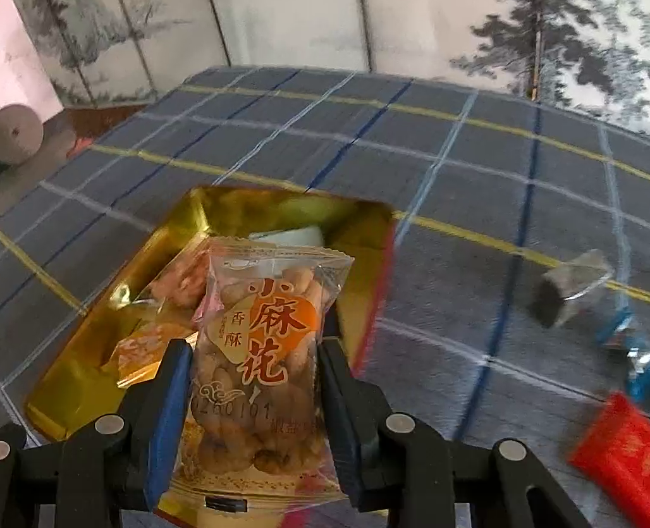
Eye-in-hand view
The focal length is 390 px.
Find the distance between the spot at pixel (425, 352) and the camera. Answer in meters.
Around 0.259 meters.
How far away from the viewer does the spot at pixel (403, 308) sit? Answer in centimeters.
Around 28.7 centimeters.
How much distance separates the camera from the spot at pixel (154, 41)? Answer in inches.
Around 50.6 inches.
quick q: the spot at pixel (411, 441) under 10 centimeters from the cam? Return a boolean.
True
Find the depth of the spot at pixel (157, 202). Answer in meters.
Around 0.416 meters.
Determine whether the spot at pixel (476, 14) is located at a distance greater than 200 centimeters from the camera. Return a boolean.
False
